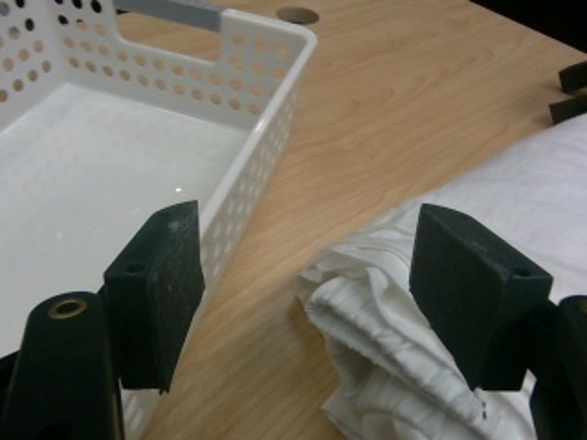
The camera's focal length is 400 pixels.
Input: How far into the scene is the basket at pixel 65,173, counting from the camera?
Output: 9.9 in
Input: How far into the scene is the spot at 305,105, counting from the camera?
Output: 13.3 in
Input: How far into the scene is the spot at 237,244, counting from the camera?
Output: 8.9 in
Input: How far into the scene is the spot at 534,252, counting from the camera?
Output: 6.9 in
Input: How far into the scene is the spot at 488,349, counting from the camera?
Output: 3.0 in
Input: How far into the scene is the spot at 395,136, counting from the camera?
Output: 12.8 in
